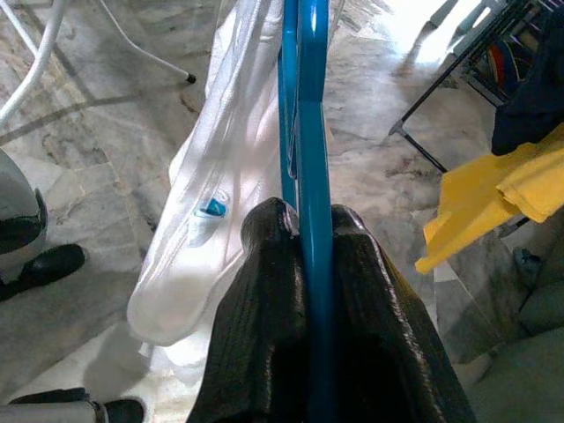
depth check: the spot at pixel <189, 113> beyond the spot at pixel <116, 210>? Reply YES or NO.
YES

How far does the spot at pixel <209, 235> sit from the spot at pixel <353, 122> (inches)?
around 47.0in

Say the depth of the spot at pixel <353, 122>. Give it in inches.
around 52.5in

